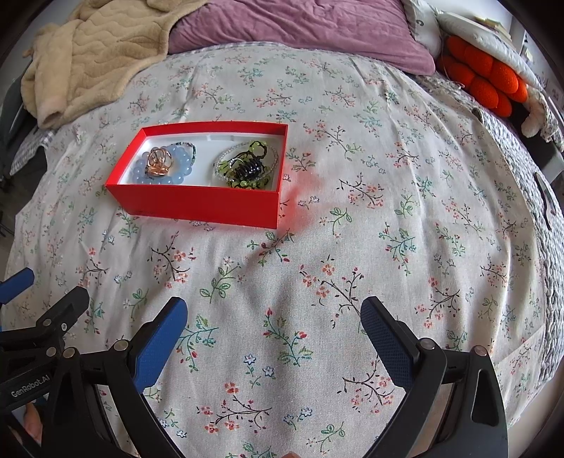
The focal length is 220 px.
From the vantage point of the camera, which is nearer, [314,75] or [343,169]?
[343,169]

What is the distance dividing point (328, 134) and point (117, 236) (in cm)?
29.0

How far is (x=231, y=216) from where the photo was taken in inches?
7.60

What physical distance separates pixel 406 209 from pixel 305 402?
219 millimetres

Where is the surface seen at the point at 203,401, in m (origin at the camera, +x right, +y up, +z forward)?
(-0.059, -0.134, 0.133)

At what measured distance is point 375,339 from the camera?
8.9 cm

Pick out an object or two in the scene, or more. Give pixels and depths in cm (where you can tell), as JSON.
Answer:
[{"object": "red box", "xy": [208, 206], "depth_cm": 18.3}, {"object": "purple pillow", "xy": [300, 31]}, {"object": "orange bobbled cushion", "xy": [483, 73]}, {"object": "beige quilted blanket", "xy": [88, 59]}, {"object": "pale blue bead bracelet", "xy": [183, 169]}]

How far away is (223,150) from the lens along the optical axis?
20.9 centimetres

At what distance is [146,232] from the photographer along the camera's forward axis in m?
0.201

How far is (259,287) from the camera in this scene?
0.180 meters

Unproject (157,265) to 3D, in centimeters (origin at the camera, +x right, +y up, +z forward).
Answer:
(-11.5, -2.6, 18.7)

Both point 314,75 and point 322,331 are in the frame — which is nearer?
point 322,331

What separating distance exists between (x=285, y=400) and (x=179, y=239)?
0.173m

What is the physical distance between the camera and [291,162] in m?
0.247

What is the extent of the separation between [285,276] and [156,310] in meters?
0.122

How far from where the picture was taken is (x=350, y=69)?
31.2 cm

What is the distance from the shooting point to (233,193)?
0.164 meters

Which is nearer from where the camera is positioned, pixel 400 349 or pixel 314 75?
pixel 400 349
